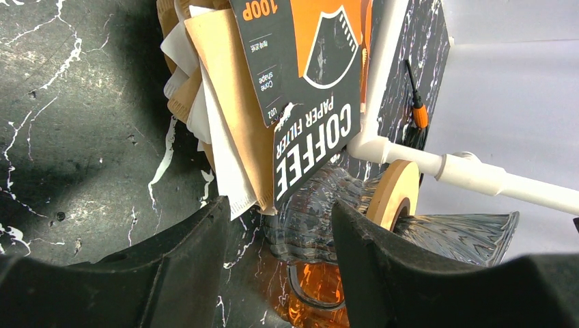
### With respect to the gripper, is the wooden disc located on the left or on the right?
right

### how far forward must the claw go to be level with the wooden disc
Round it.
0.04m

